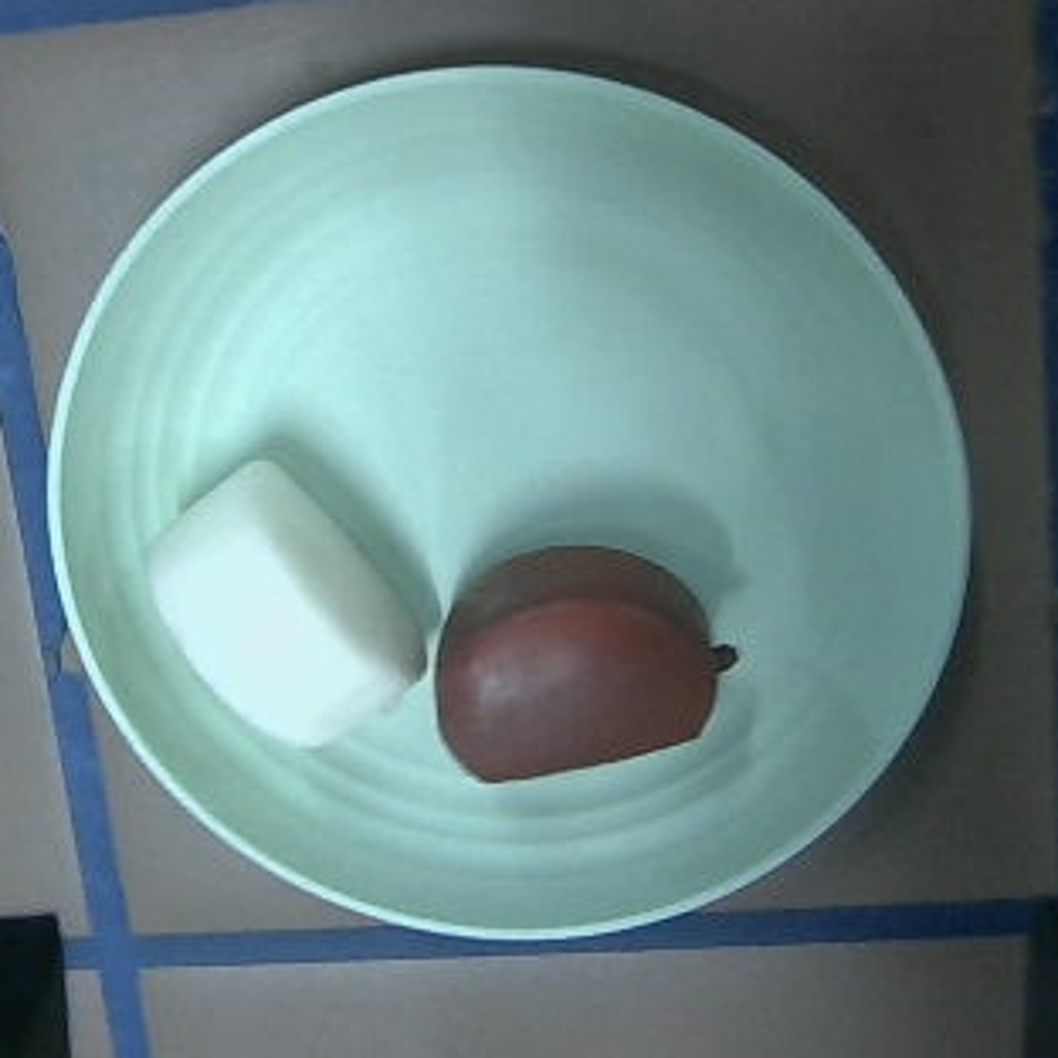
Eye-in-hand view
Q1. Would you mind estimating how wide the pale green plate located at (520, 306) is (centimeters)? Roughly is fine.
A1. 20 cm or so.

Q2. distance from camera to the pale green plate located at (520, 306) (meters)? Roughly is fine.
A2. Roughly 0.35 m from the viewpoint.

